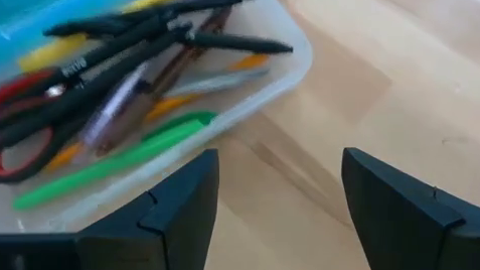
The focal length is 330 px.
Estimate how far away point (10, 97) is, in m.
0.215
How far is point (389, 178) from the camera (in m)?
0.082
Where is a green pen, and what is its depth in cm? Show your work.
Pixel: (183, 126)
Edges: (22, 209), (214, 113)
Span in the image = sqrt((214 - 22)^2 + (209 - 113)^2) = 215 px
Actual span: about 13.2 cm
Distance from the camera = focal length * actual span / span in the image = 330 * 13.2 / 215 = 20.3 cm
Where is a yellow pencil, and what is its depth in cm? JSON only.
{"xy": [55, 50], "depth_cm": 22.7}
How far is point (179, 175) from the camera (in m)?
0.083
